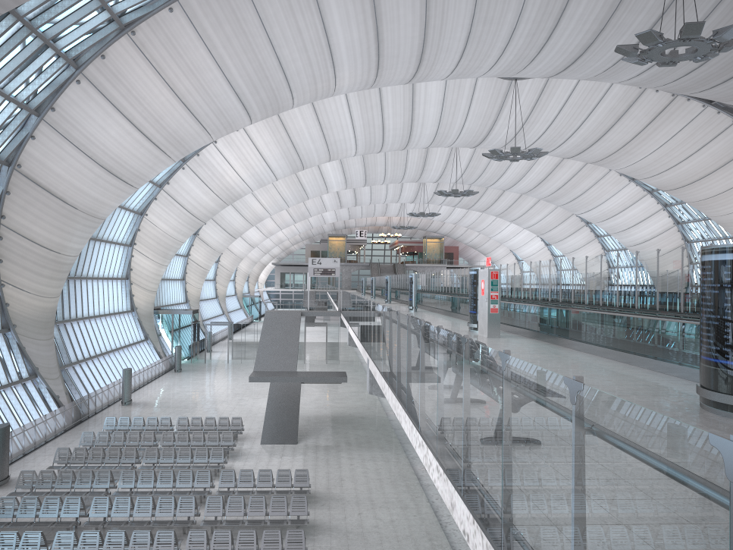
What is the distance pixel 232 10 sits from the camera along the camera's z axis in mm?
24389

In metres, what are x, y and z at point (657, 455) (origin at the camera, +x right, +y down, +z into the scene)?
(0.81, 0.50, 1.89)

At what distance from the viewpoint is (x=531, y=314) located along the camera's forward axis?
59.4ft

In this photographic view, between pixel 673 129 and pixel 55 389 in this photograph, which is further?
pixel 673 129

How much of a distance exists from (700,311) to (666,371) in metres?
3.23

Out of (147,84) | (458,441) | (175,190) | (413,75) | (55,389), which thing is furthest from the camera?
(175,190)

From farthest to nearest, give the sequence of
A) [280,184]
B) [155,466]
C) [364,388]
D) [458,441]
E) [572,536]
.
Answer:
[280,184]
[364,388]
[155,466]
[458,441]
[572,536]

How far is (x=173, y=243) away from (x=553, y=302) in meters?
33.8

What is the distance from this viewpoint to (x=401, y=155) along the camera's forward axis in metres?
62.4

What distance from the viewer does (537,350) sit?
14556mm

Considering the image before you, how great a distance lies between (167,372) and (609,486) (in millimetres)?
46810

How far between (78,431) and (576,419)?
29.3 m

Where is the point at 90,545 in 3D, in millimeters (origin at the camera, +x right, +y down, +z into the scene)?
(-6137, 6001, 14927)

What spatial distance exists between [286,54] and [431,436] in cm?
2401

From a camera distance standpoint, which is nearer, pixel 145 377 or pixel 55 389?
pixel 55 389

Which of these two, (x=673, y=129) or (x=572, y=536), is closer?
(x=572, y=536)

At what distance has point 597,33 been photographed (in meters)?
28.9

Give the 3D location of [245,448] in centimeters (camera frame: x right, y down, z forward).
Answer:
(-463, 662, 2563)

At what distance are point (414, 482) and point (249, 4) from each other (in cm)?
1770

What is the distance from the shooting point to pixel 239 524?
16559 mm

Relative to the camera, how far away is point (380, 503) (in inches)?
768

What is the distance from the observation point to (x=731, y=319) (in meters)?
7.26

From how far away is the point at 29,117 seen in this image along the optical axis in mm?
24553
